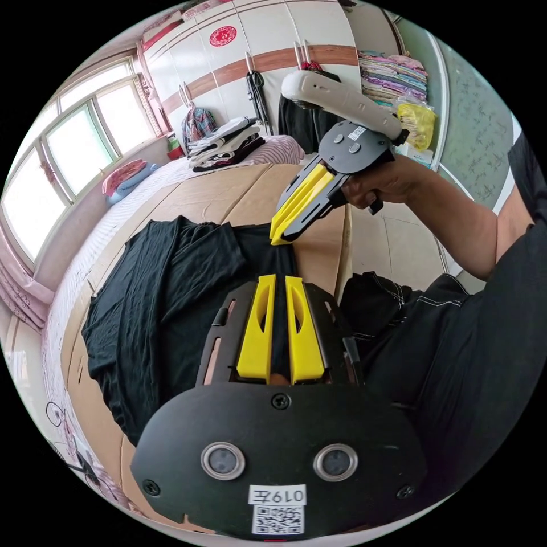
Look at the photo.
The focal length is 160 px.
* **camera-to-surface at <148, 256> distance:** 37.0 cm
* **camera-to-surface at <195, 228> distance:** 36.4 cm
* **more distant of the surface at <174, 262> / the surface at <309, 256>:** The surface at <174, 262>
* **the surface at <149, 179> depth (from camera):** 124.6 cm
* **depth at the surface at <191, 212>:** 45.8 cm
* **viewer distance to the surface at <171, 167>:** 118.0 cm
* **line length the surface at <174, 262> to the surface at <149, 179>:** 184.6 cm
* **the surface at <171, 167> to the surface at <191, 212> straight line:** 139.1 cm
